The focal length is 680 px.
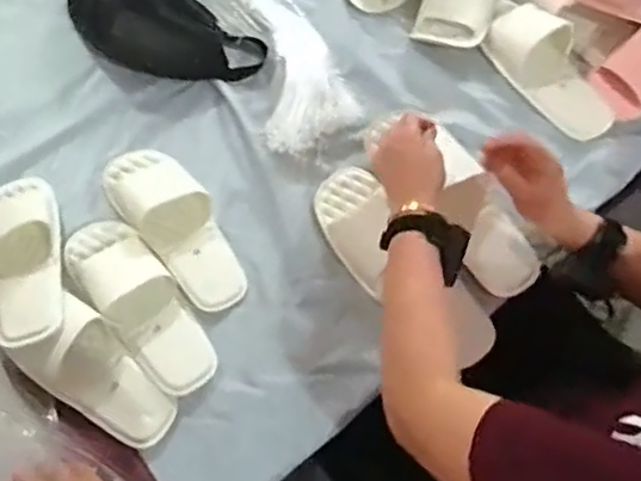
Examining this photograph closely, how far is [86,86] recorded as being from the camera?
0.864 meters

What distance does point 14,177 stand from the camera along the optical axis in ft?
2.631

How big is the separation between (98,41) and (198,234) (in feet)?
1.045

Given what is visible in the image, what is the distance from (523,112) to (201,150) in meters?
0.442

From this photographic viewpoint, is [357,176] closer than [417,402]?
No

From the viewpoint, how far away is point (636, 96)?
0.996 m

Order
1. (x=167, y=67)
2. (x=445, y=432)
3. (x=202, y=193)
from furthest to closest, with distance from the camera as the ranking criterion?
(x=167, y=67), (x=202, y=193), (x=445, y=432)

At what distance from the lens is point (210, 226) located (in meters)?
0.817

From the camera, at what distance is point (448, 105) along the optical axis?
3.153ft

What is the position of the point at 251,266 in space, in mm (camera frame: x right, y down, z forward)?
(-87, 31, 815)

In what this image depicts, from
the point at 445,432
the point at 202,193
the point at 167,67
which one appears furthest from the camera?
the point at 167,67

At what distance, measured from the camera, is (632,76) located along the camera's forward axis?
3.286 feet

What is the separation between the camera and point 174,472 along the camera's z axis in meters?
0.710

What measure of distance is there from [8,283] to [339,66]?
0.519 m

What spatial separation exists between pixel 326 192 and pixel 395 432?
1.080 feet

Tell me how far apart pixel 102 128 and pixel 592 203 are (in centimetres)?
63.9

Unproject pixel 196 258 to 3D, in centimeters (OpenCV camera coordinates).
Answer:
(-15.0, 2.1, 79.1)

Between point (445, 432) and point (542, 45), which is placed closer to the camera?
point (445, 432)

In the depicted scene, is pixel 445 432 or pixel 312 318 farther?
pixel 312 318

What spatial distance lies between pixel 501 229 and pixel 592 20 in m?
0.348

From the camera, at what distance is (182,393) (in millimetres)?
731

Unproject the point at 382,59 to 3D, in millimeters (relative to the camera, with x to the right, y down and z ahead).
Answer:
(79, -253, 962)

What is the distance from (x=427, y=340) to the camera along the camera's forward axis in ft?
2.135
